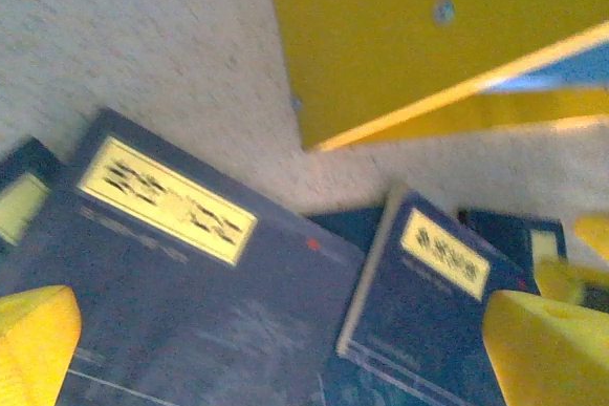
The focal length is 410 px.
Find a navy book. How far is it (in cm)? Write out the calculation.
Position in the image: (214, 293)
Edge pixels: (28, 229), (313, 387)
Size in the image = sqrt((313 - 28)**2 + (387 - 229)**2) = 326 px
Physical size ~ 18.5 cm
Distance from the camera = focal length * physical size / size in the image = 410 * 18.5 / 326 = 23.3 cm
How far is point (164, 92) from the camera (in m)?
0.261
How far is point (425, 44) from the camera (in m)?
0.196
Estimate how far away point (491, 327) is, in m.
0.089
